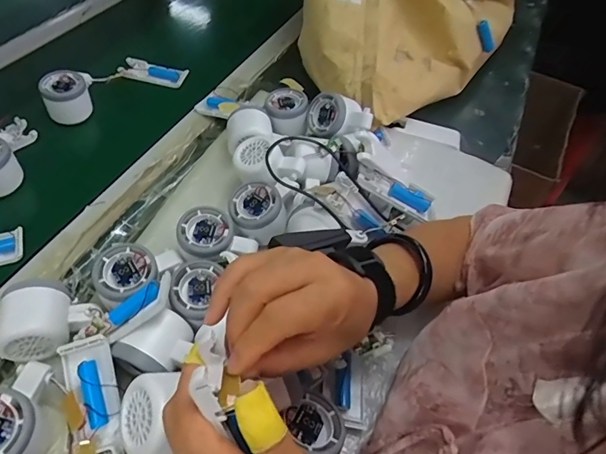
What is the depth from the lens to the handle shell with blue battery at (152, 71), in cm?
66.4
